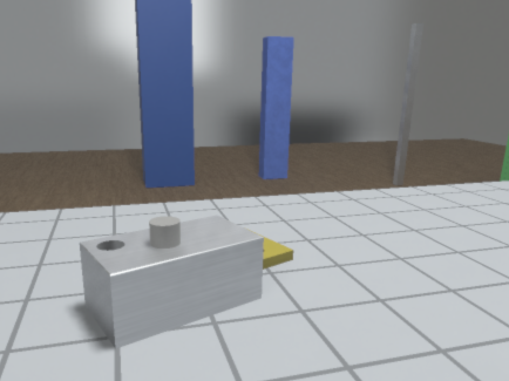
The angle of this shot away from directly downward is 75 degrees.
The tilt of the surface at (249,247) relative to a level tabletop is 89 degrees.
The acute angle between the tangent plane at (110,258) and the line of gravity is 90 degrees.
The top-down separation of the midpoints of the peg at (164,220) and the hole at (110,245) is 3 centimeters.
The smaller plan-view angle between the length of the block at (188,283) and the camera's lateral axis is 38 degrees.
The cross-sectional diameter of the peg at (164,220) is 2 centimeters.
